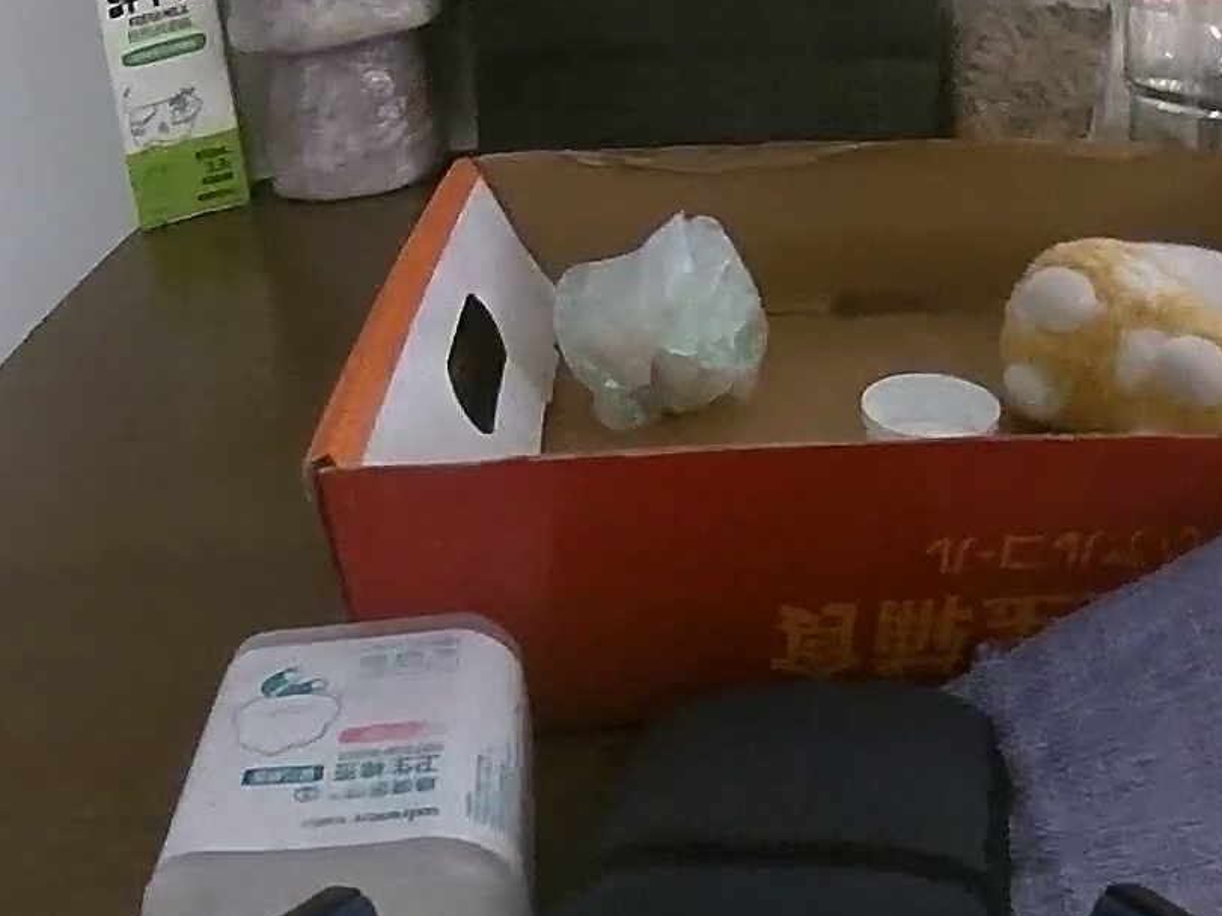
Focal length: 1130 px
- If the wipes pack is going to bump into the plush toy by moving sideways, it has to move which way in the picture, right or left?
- Right.
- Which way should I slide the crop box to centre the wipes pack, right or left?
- Left.
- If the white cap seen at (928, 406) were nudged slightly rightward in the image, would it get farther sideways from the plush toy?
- No.
